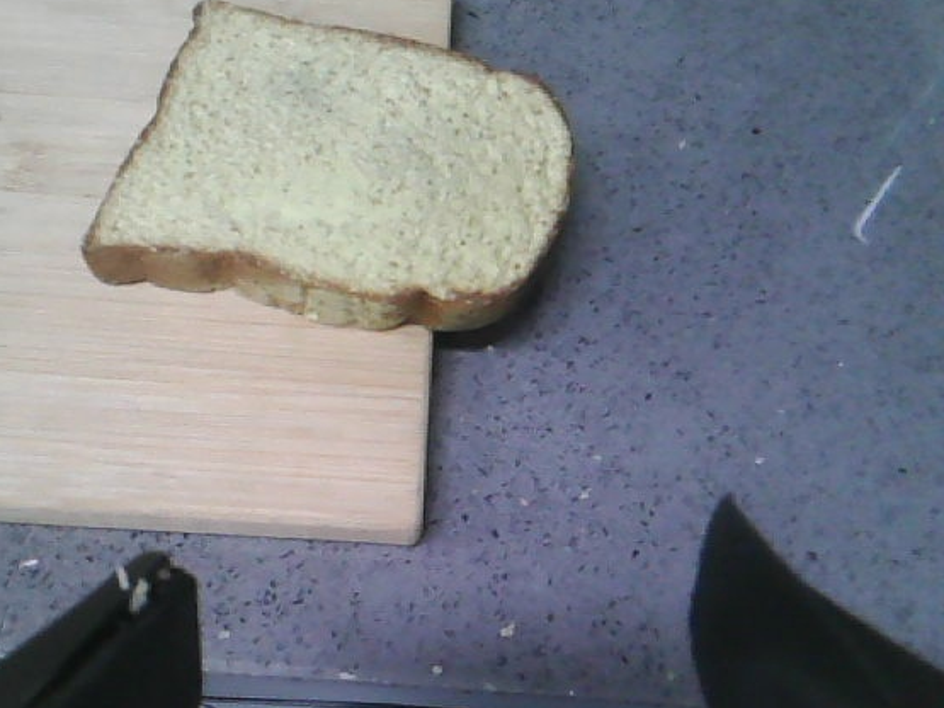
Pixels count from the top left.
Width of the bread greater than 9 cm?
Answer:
yes
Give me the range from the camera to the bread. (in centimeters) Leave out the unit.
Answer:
27.4
